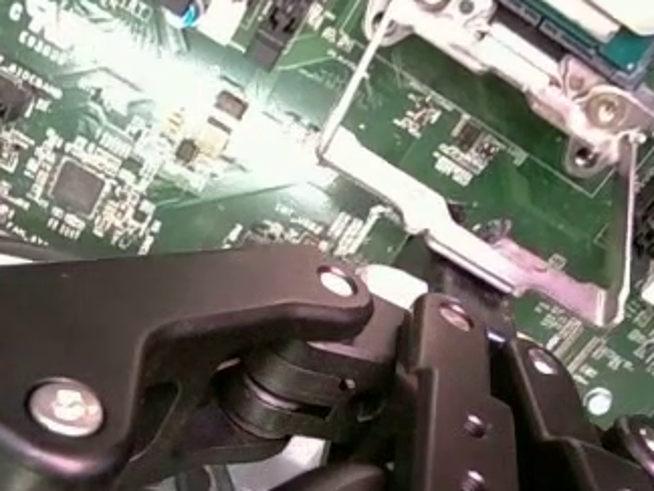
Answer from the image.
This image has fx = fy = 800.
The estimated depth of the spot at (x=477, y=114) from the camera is 0.19 metres.
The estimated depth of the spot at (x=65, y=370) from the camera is 0.07 metres.
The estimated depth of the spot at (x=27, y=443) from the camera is 0.07 metres.
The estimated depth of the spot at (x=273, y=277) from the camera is 0.11 metres.
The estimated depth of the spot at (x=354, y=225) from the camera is 0.20 metres.
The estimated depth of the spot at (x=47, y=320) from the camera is 0.08 metres.
